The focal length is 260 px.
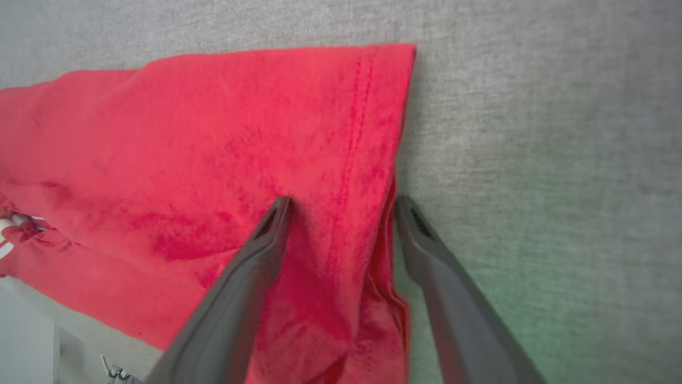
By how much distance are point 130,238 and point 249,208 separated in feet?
0.262

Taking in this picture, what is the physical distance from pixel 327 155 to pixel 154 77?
0.102 meters

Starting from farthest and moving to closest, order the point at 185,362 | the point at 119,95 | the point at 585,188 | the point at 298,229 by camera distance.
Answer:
1. the point at 119,95
2. the point at 298,229
3. the point at 585,188
4. the point at 185,362

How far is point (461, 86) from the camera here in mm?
84

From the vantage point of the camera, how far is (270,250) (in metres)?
0.080

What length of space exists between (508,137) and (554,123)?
1.3cm

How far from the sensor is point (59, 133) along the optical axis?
0.169 meters

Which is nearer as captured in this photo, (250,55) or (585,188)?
(585,188)

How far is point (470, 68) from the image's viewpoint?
0.082 meters

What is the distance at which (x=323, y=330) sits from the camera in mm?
100

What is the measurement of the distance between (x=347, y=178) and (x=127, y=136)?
13.1 centimetres

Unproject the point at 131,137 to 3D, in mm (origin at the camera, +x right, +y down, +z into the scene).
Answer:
(-114, -28, 139)

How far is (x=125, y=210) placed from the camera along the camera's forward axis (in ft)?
0.487

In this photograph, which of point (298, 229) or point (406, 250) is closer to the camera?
point (406, 250)

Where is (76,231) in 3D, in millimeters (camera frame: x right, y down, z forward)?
(-164, 27, 155)

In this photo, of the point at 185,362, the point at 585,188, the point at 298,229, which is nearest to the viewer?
the point at 185,362

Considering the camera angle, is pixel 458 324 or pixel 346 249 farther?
pixel 346 249

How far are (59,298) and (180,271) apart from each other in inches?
6.55

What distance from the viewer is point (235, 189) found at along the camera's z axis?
0.384ft

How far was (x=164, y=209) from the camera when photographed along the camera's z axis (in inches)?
5.39

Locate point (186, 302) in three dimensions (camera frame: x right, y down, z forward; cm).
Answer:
(-8.1, 6.0, 13.5)

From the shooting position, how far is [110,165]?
14.9 cm
